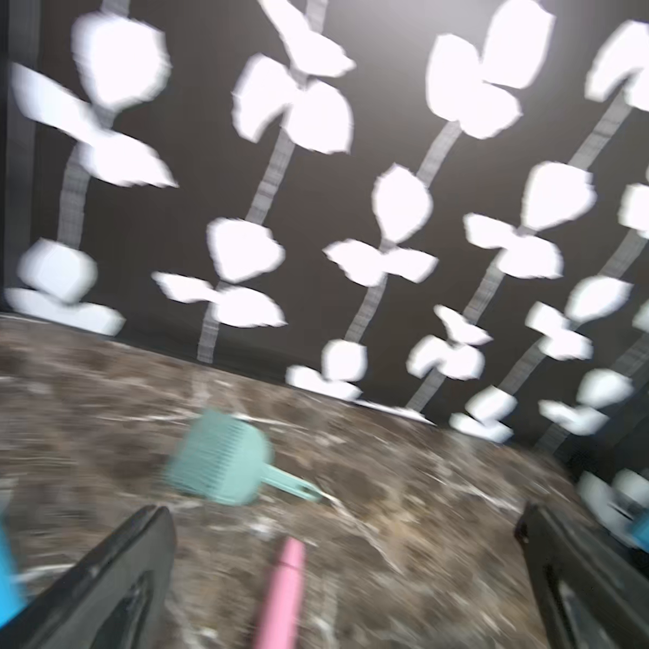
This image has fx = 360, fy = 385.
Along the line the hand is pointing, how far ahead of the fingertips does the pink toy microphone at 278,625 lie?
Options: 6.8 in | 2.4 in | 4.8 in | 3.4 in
4.8 in
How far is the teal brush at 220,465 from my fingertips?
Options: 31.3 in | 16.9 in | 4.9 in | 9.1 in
16.9 in
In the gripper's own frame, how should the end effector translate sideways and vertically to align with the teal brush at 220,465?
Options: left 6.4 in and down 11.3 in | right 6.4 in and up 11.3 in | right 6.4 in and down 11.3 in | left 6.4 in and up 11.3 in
left 6.4 in and down 11.3 in
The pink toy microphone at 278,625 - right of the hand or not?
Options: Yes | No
No
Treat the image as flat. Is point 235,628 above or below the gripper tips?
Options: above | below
below
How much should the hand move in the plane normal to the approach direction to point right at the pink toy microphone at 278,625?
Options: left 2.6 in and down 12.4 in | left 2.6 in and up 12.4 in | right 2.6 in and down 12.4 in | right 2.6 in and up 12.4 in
left 2.6 in and down 12.4 in
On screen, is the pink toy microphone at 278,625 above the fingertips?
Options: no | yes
no
